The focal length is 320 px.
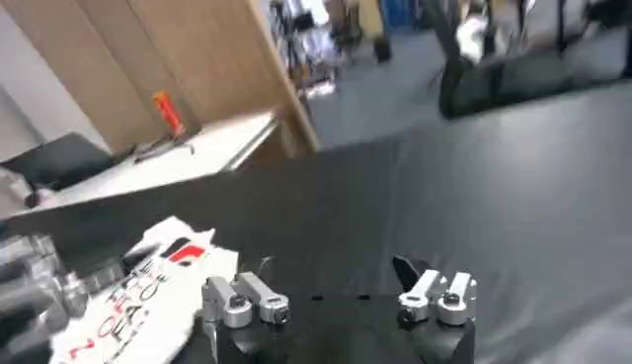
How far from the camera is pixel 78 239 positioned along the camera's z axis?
2.668 feet

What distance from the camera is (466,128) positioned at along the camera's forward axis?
56.5 cm

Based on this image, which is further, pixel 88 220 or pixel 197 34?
pixel 197 34

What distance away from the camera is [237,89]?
1562mm

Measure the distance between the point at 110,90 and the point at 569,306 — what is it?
2160 mm

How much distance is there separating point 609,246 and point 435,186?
20.2 centimetres

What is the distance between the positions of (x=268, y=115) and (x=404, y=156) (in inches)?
33.48

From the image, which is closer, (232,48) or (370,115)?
(232,48)

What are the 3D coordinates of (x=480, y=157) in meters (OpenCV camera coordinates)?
(0.237, -0.041, 0.469)

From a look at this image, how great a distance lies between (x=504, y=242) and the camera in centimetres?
32.5

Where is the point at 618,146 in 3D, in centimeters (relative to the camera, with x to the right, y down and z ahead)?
(36.2, -4.7, 38.3)

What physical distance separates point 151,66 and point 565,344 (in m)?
1.86

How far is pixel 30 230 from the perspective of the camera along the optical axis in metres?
1.07

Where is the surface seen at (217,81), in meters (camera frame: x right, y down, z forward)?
(-0.493, -0.510, 1.569)

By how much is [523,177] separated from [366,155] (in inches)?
10.95

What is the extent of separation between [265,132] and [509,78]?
3.642 feet

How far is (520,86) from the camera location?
1395 mm

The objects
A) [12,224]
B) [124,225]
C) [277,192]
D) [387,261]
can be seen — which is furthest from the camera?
[12,224]

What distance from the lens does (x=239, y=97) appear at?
5.180 ft

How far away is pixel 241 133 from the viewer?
4.028 feet

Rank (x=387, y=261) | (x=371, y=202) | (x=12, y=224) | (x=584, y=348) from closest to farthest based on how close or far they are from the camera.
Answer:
(x=584, y=348)
(x=387, y=261)
(x=371, y=202)
(x=12, y=224)

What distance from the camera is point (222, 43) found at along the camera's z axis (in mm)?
1461

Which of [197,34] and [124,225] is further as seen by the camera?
[197,34]
